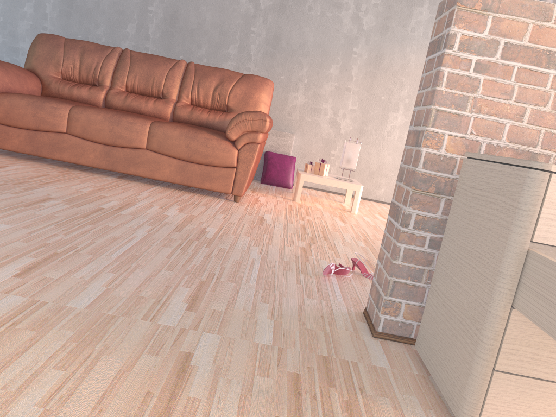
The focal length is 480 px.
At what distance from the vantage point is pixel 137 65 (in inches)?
156

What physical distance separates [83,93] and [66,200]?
1.71m

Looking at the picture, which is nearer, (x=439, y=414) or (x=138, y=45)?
(x=439, y=414)

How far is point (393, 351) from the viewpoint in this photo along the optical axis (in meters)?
1.42

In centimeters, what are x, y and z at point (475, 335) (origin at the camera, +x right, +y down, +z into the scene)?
(44, 28, 107)

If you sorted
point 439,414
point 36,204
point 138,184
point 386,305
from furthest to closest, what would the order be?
point 138,184 → point 36,204 → point 386,305 → point 439,414

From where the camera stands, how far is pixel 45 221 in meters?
2.03

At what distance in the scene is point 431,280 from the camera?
1472mm

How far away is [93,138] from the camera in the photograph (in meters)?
3.31

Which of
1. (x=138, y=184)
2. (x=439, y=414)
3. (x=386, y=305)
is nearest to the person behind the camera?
(x=439, y=414)

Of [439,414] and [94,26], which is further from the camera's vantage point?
[94,26]

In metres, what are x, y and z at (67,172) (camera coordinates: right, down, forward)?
(-1.42, -0.24, 3.26)

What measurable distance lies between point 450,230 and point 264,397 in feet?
2.24

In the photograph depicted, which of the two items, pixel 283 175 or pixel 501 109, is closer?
pixel 501 109

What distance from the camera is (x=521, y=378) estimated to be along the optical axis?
1.03m

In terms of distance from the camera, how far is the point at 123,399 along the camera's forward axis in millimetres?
948

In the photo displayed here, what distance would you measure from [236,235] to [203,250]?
1.31ft

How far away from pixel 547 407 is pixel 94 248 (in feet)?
4.97

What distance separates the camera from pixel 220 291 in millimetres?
1626

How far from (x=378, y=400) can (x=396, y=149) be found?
4.16 m

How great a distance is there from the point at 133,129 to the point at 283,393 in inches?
103

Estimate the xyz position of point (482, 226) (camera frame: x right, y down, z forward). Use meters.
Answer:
(0.49, 0.04, 1.15)

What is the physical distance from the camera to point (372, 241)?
2974 millimetres
